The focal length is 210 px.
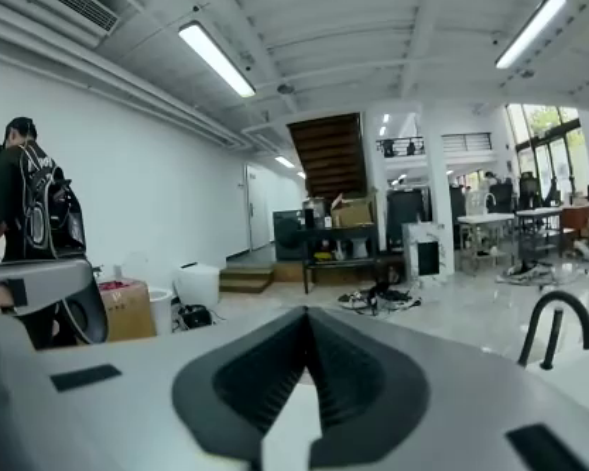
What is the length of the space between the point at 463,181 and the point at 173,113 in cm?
556.5

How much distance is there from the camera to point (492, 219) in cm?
222.1

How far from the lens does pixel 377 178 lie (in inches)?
123.31

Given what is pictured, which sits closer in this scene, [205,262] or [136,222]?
[136,222]

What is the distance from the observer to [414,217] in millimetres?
2918

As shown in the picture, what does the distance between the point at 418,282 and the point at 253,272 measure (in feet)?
7.795

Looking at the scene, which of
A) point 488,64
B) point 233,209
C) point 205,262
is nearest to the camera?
point 488,64

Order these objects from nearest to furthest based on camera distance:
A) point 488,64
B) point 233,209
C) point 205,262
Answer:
point 488,64 → point 205,262 → point 233,209

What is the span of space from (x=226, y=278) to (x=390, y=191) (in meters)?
2.974

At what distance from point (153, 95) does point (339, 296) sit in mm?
3269

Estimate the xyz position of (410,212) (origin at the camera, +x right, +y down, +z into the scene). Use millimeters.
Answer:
(1744, -315, 2940)

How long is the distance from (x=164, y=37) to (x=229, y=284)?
3.235 meters

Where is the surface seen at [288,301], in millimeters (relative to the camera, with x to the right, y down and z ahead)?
(-77, 850, 2756)

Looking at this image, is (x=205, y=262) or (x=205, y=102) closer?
(x=205, y=102)

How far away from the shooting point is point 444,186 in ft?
8.290

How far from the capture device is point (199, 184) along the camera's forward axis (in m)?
3.255

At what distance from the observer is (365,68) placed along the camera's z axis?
82.90 inches

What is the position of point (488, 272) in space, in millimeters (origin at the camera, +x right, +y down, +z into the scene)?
(2640, 620, 2320)

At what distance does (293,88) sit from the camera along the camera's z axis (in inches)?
79.25

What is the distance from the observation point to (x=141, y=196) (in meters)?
2.245

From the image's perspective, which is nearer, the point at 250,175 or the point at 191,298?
the point at 191,298

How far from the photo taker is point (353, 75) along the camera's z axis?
2260 millimetres

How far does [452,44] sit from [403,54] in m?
0.610
